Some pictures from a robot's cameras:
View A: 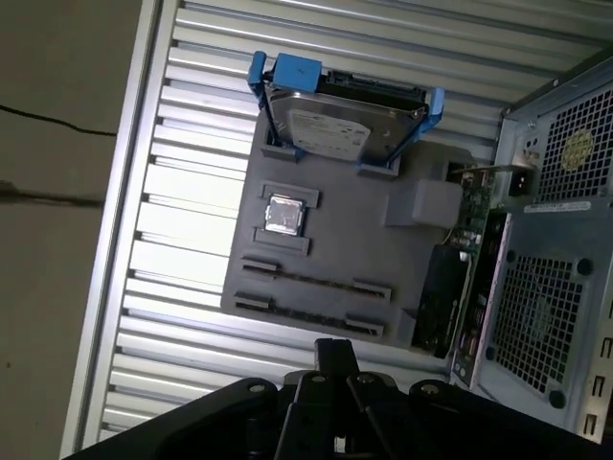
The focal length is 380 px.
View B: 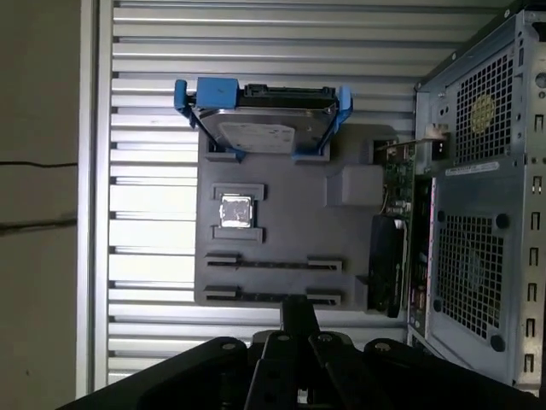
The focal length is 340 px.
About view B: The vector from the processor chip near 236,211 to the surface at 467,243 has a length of 0.215 metres.
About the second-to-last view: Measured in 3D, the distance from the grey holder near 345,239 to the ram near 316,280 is 0.049 metres.
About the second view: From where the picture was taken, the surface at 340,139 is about 0.369 metres away.
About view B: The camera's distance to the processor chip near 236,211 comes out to 0.357 metres.
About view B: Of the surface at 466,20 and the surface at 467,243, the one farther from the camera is the surface at 466,20.
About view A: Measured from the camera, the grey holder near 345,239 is 0.370 metres away.
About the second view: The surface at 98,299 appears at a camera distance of 0.379 metres.
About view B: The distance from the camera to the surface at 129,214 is 0.380 metres.
